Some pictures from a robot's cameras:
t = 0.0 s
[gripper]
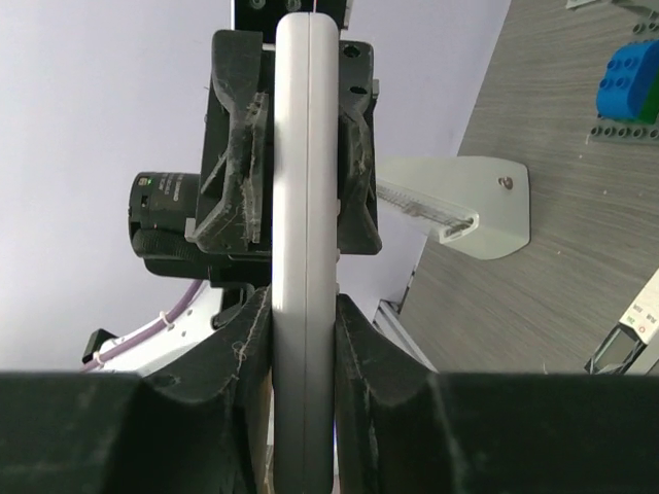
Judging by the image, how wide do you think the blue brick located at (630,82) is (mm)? About 39 mm
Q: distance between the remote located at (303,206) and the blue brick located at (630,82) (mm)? About 385 mm
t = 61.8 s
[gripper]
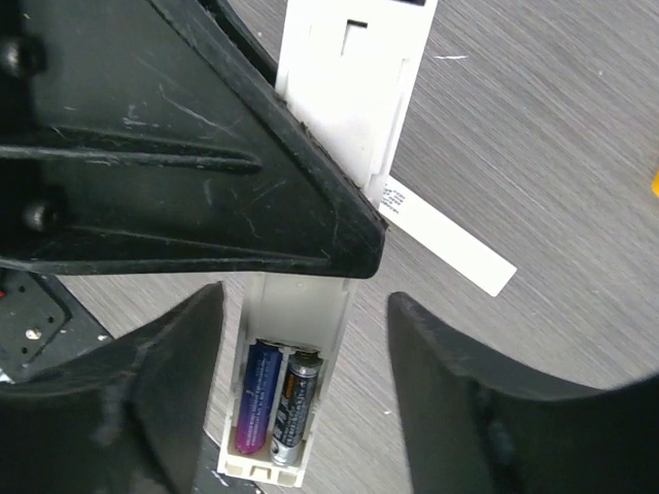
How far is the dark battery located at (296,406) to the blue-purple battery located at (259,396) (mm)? About 12 mm
